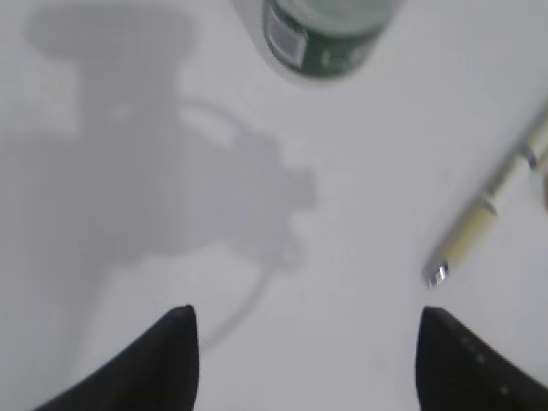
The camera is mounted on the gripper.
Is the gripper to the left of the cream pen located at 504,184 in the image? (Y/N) Y.
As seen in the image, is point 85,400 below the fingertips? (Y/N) Y.
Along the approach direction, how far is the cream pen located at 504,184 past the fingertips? 144 mm.
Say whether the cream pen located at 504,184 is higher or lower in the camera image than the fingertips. Higher.
